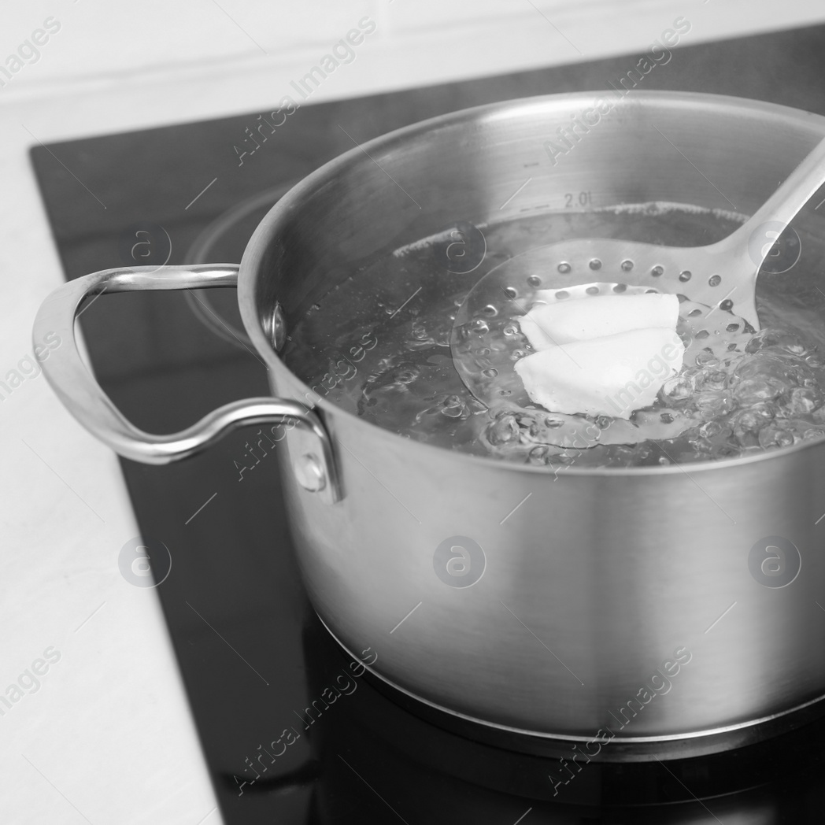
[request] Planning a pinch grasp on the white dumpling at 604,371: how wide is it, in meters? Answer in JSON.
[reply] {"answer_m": 0.047}
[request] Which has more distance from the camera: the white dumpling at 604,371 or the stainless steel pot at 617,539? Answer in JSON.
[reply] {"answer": "white dumpling"}
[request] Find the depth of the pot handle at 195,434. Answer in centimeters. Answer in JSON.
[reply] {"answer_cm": 46.9}
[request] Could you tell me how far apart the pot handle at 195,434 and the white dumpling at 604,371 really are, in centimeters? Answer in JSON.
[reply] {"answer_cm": 13.9}
